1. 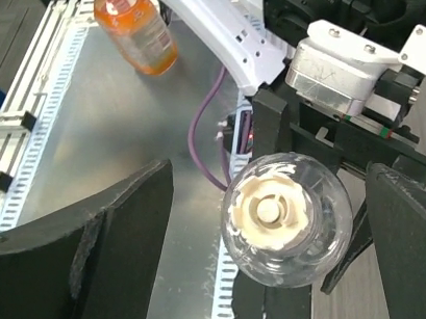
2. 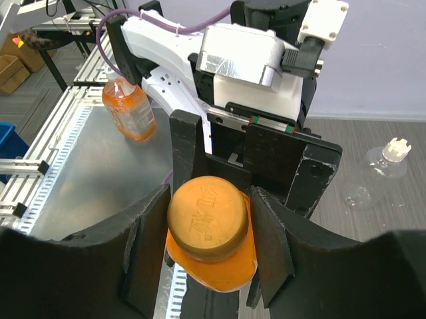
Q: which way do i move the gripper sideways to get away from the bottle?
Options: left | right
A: left
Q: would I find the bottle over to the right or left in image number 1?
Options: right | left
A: right
